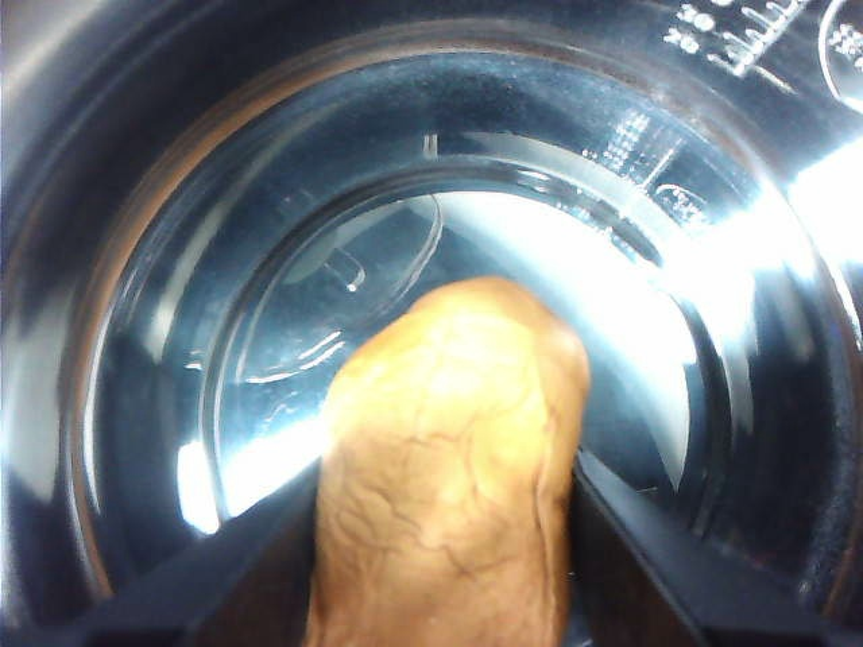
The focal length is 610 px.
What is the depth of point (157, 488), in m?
0.16
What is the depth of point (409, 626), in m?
0.09
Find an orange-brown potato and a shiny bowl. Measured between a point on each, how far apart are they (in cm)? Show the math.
Orange-brown potato: pixel (453, 457), depth ≈ 9.4 cm
Shiny bowl: pixel (162, 270), depth ≈ 15.5 cm
Difference across the image ≈ 8.0 cm
Depth difference = 15.5 - 9.4 = 6.1 cm
Distance = √(difference across the image² + depth difference²) = √(8.0² + 6.1²) = 10.1 cm
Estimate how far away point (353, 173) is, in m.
0.16
